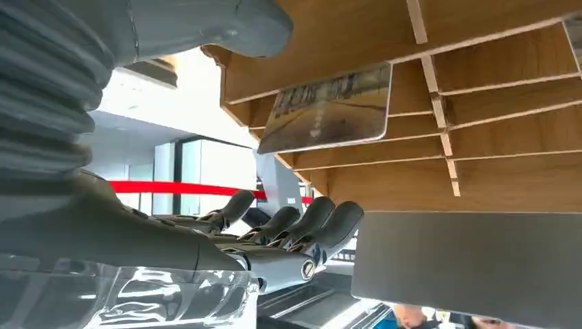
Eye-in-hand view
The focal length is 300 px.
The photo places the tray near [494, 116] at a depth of 13.1 centimetres.
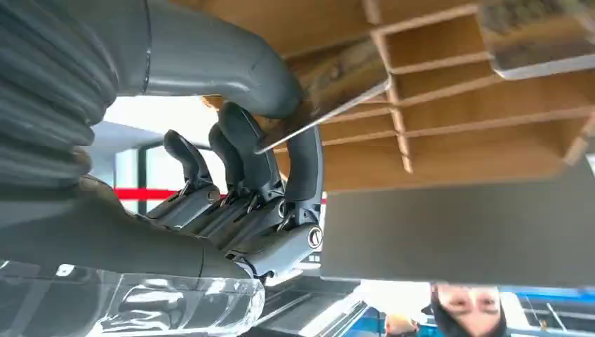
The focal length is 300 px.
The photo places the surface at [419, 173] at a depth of 23.5 centimetres.
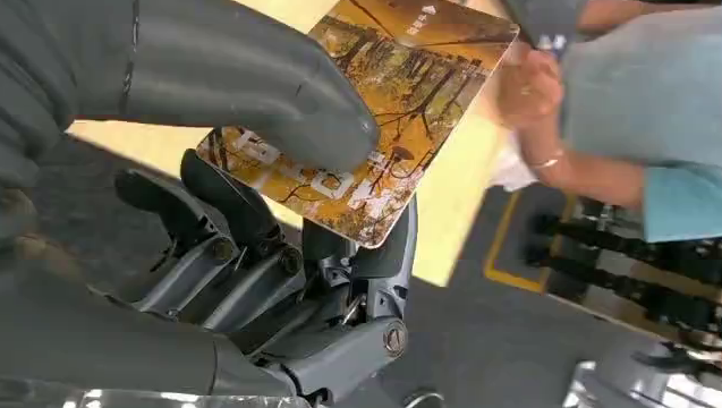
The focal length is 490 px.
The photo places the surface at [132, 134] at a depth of 32.1 centimetres.
